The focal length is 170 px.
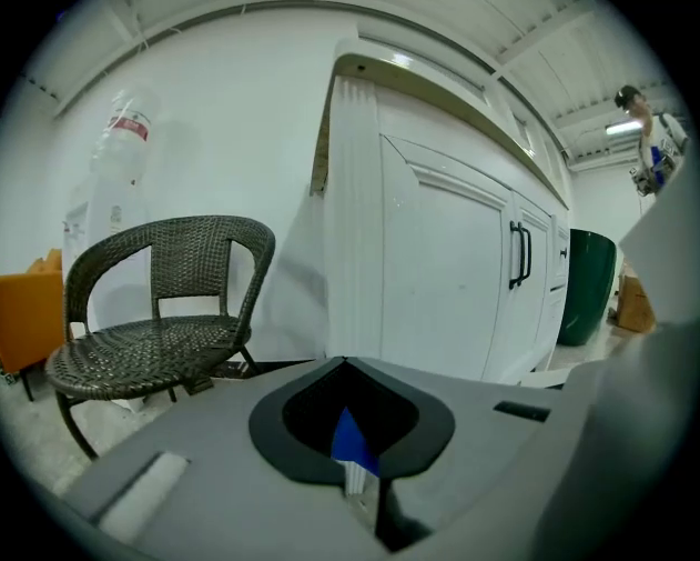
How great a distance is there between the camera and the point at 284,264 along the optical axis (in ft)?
1.991

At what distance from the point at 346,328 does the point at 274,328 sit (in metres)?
0.569

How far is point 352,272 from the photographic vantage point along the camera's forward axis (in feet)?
0.528

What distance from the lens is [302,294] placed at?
0.636 m

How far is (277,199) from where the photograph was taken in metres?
0.568

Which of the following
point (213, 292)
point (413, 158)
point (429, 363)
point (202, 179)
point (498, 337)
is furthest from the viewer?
point (202, 179)

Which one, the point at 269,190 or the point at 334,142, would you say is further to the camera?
the point at 269,190

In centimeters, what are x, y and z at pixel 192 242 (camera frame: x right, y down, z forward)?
(-49.9, -11.7, 40.5)

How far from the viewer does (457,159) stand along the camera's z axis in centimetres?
18.0

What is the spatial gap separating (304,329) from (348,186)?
61.3 centimetres

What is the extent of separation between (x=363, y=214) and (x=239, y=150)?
0.746 meters

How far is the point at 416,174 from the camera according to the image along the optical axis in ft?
0.550

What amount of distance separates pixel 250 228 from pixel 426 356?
19.66 inches

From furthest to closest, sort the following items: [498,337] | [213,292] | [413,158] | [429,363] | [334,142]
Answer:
[213,292], [498,337], [429,363], [413,158], [334,142]

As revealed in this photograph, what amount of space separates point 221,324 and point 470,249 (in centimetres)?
51.9

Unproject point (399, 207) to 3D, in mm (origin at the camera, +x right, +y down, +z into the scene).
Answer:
(54, -78, 166)

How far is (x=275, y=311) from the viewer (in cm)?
62.1

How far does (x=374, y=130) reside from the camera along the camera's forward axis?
0.146m

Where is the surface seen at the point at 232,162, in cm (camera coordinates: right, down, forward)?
(-47.3, -47.3, 50.3)

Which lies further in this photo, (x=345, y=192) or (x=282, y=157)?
(x=282, y=157)

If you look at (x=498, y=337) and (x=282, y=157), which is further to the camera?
(x=282, y=157)

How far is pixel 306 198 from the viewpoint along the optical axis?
1.940 ft

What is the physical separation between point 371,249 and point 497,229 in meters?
0.242
